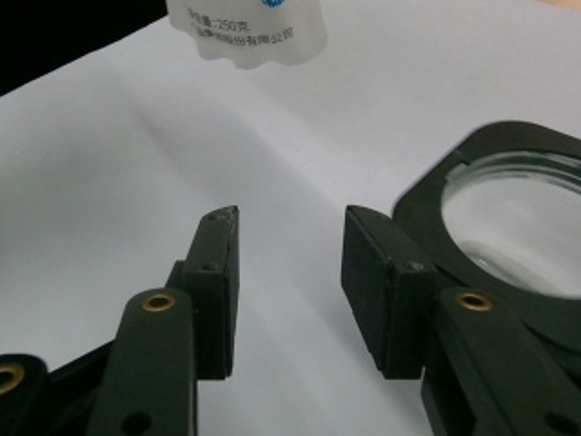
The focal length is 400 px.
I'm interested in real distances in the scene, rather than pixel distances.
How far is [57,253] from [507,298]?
10.23 inches

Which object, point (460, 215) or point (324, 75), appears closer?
point (460, 215)

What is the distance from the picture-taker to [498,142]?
149 millimetres

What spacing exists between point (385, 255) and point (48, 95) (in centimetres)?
42.4

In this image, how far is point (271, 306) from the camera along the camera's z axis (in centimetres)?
21.1

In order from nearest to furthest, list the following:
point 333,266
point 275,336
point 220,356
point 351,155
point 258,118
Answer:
point 220,356 < point 275,336 < point 333,266 < point 351,155 < point 258,118

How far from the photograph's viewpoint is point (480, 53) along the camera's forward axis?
0.32 meters

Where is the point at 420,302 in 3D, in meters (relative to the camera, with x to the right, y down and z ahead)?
(0.025, 0.017, 0.080)

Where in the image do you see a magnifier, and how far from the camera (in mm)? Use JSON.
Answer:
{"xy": [551, 226], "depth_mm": 216}

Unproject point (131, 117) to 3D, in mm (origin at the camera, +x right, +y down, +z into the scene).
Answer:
(-140, -89, 337)

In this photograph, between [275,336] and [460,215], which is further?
[460,215]

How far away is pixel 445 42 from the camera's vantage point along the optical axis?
1.096 ft

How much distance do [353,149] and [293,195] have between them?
54 mm

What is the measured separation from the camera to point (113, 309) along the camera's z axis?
22.3 centimetres

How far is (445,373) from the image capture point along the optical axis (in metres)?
0.07

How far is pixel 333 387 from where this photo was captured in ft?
0.60

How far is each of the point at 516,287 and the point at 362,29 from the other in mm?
317

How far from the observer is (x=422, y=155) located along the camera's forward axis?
26.1 centimetres
